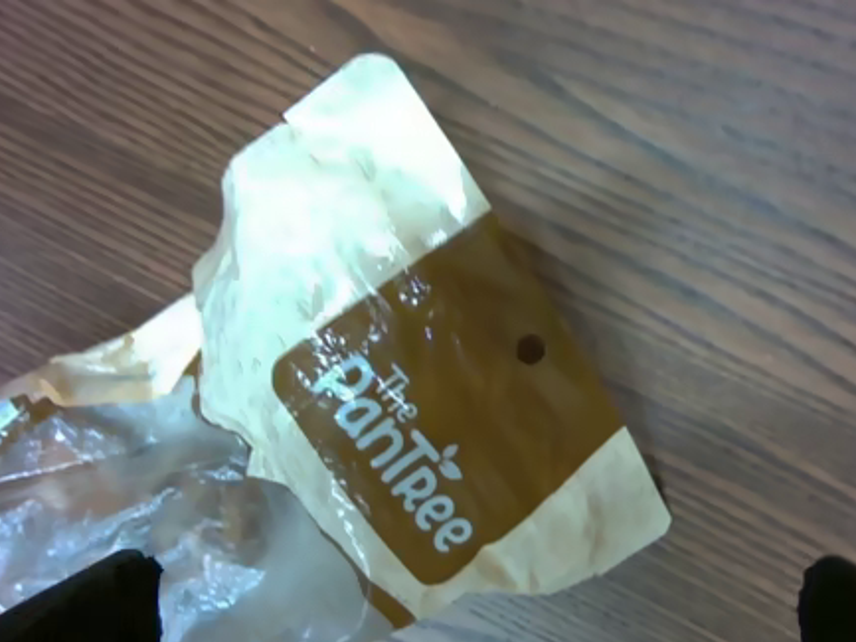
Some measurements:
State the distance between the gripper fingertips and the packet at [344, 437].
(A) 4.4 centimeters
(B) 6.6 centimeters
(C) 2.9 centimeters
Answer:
B
